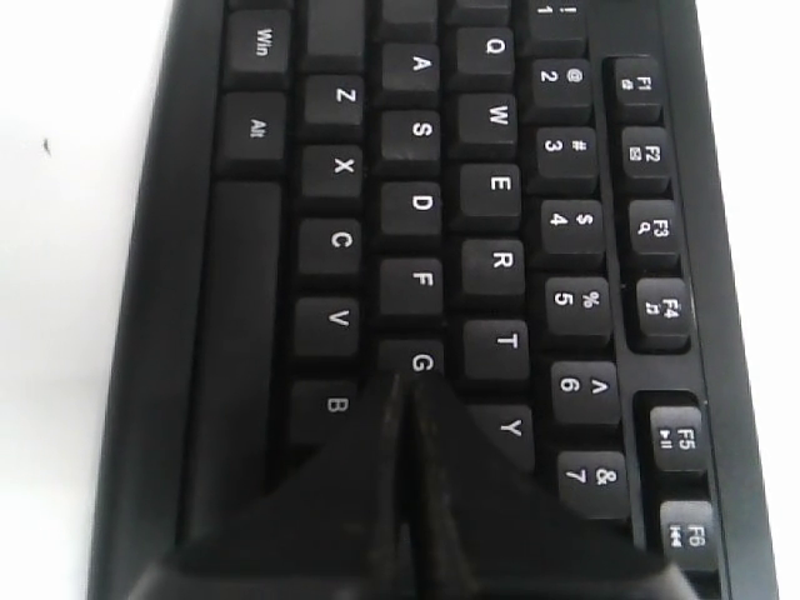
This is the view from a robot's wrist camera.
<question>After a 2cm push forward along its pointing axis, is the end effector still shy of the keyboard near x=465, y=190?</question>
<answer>yep</answer>
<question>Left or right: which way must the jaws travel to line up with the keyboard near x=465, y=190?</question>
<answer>right</answer>
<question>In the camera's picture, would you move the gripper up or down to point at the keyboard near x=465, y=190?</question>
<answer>up</answer>
